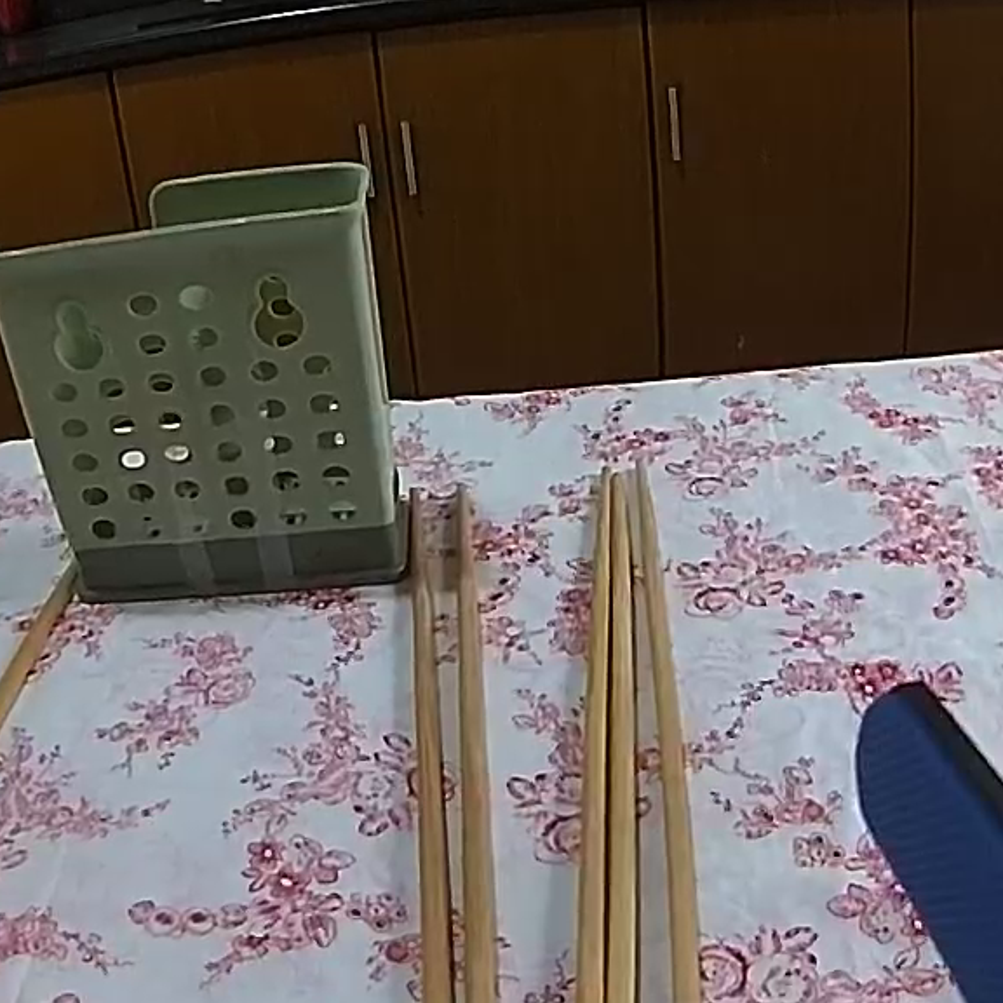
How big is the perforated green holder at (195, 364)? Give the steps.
Real size ≈ 15.9 cm
Edges: (168, 181), (210, 595)
Size in the image = √((210 - 168)² + (595 - 181)²) = 416 px
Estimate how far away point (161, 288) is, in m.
0.346
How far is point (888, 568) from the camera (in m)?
0.369
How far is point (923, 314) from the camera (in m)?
1.620
